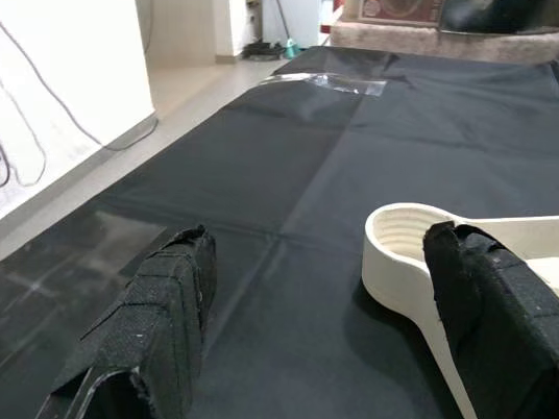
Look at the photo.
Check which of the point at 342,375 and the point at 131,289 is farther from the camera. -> the point at 342,375
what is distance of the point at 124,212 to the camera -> approximately 30.2 cm
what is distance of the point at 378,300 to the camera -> approximately 22.2 cm
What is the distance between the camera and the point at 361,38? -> approximately 98.8 cm
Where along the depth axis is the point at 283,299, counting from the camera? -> approximately 22.9 cm
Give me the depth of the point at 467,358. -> approximately 8.1 cm
